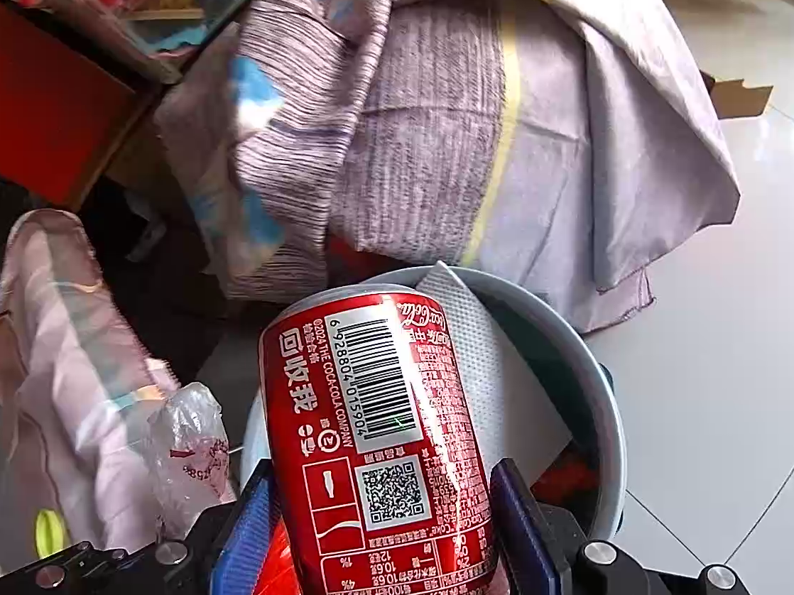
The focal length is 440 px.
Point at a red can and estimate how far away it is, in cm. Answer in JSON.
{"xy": [379, 473], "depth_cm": 9.5}
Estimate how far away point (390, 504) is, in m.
0.093
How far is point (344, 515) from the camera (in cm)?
9.4
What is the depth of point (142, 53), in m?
0.340
